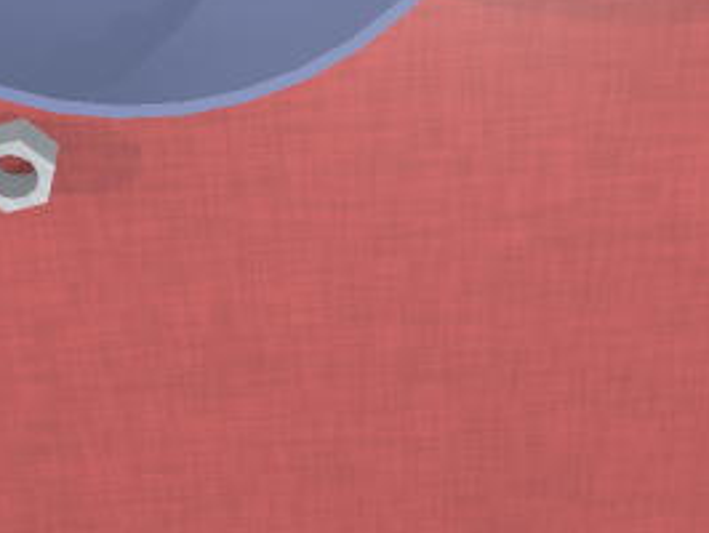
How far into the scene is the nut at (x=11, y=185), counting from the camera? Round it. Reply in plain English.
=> 33 centimeters or so.
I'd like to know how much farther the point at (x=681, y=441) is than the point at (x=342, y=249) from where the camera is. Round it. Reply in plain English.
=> Something like 6 centimeters.
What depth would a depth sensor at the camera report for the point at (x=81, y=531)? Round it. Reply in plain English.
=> Looks like 42 centimeters.
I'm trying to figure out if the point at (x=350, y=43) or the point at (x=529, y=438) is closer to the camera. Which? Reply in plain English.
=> Pretty sure it's the point at (x=350, y=43).
